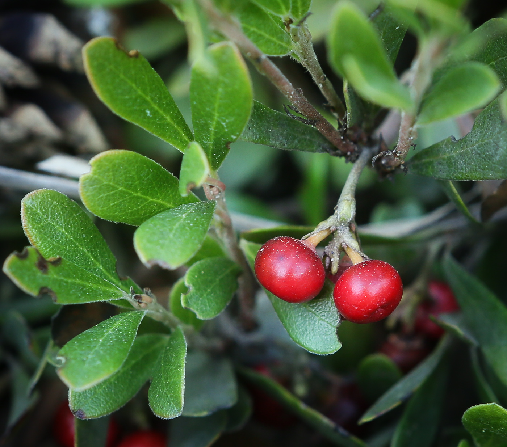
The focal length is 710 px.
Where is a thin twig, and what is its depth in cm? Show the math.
Position in the image: (317, 70)
Endpoints: (295, 27), (343, 121)
Apparent size = √((343 − 295)² + (121 − 27)²) = 106 px
True size ≈ 1.4 cm
Depth = focal length × true size ÷ apparent size = 710 × 1.4 ÷ 106 = 9.4 cm
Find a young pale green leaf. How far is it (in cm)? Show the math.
Position in the image: (220, 100)
Endpoints: (214, 169), (225, 42)
Apparent size = √((225 − 214)² + (169 − 42)²) = 127 px
True size ≈ 1.5 cm
Depth = focal length × true size ÷ apparent size = 710 × 1.5 ÷ 127 = 8.4 cm
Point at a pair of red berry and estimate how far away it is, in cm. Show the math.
Position in the image: (309, 279)
Endpoints: (255, 259), (399, 300)
Apparent size = √((399 − 255)² + (300 − 259)²) = 150 px
True size ≈ 1.9 cm
Depth = focal length × true size ÷ apparent size = 710 × 1.9 ÷ 150 = 9.0 cm
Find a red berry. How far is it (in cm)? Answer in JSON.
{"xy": [290, 269], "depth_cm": 8.9}
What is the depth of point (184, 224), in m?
0.087
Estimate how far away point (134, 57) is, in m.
0.086
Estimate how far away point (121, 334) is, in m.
0.092
